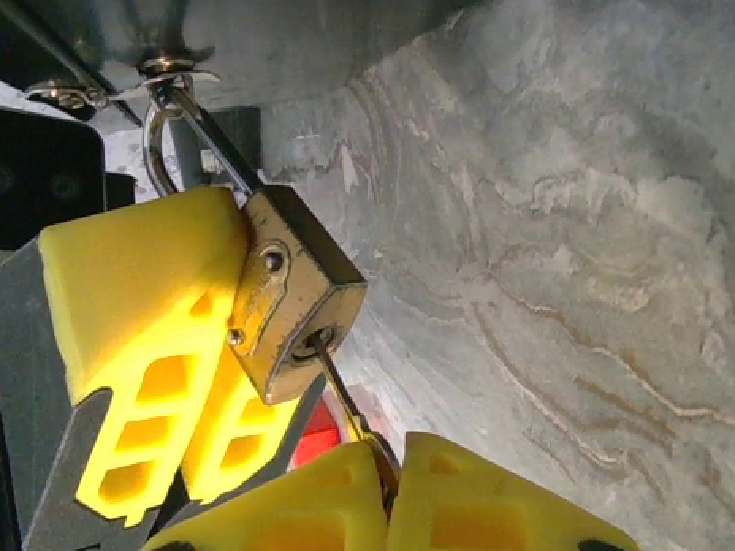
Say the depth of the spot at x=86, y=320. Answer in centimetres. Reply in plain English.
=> Looks like 10.5 centimeters.
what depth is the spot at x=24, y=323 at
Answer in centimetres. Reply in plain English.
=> It's 11.6 centimeters away.
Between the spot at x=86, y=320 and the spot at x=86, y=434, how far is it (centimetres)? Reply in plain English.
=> Just about 1.9 centimeters.
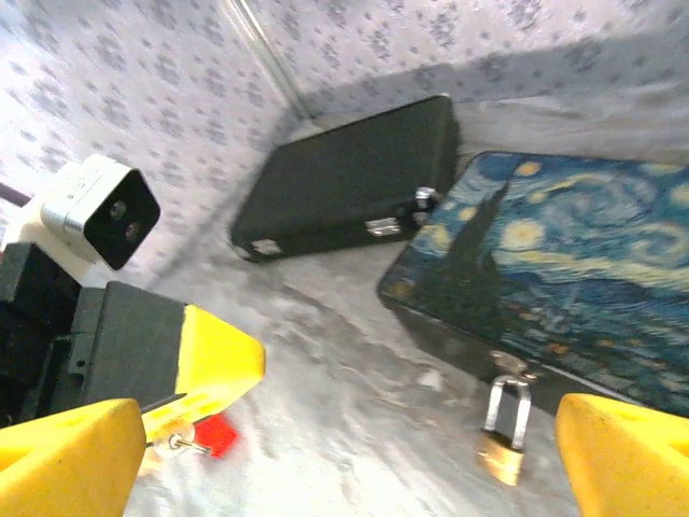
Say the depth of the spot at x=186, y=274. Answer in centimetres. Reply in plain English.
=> Looks like 68.3 centimeters.
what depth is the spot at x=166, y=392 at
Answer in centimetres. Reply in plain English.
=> It's 14.7 centimeters away.
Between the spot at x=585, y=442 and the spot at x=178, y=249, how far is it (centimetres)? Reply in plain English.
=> Just about 78.0 centimeters.
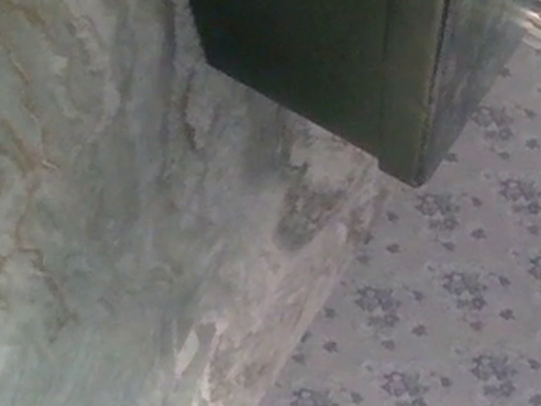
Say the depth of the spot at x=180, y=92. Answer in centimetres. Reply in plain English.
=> Looks like 26.0 centimeters.
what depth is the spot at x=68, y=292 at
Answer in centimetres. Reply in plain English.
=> It's 26.2 centimeters away.
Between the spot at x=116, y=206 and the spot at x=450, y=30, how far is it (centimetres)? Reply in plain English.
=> Just about 13.6 centimeters.
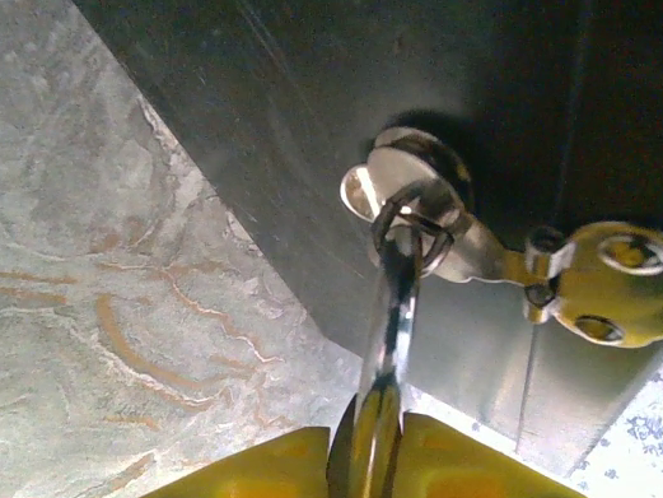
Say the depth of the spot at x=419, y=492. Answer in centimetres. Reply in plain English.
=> Looks like 6.4 centimeters.
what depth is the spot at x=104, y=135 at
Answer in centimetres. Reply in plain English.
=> It's 8.4 centimeters away.
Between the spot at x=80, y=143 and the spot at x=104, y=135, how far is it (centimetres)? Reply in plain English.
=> Just about 0.4 centimeters.
